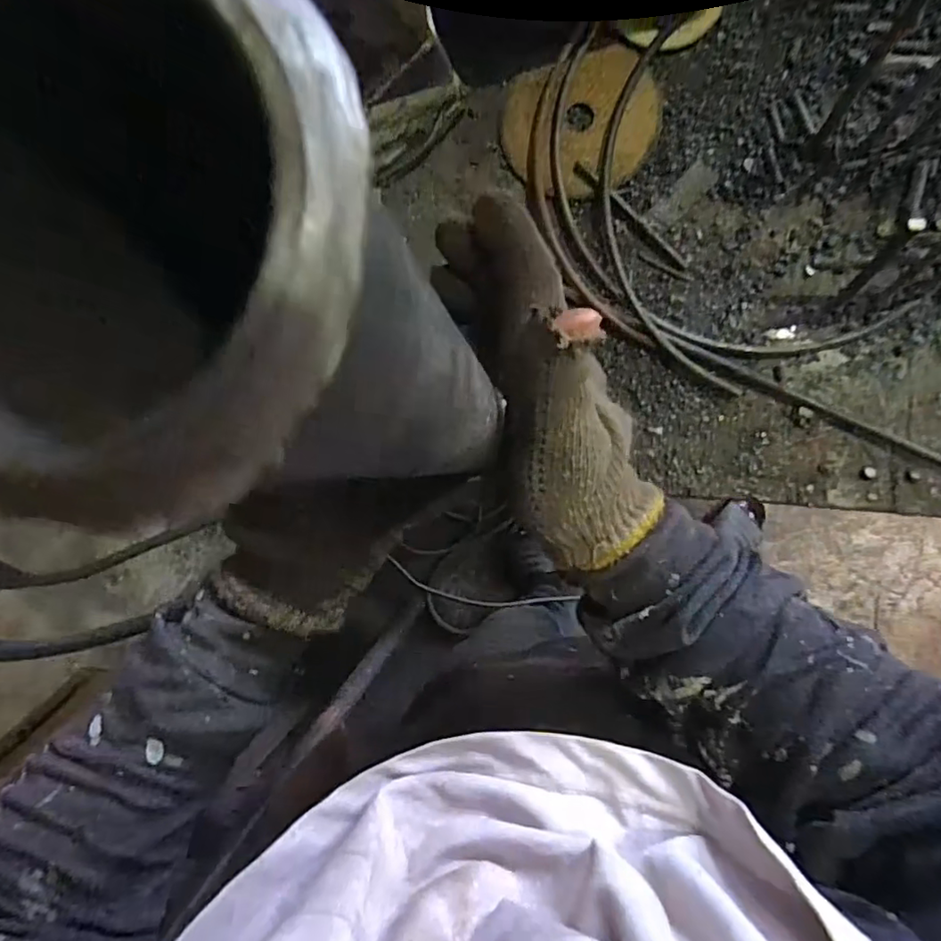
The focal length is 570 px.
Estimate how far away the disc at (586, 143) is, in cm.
32.6
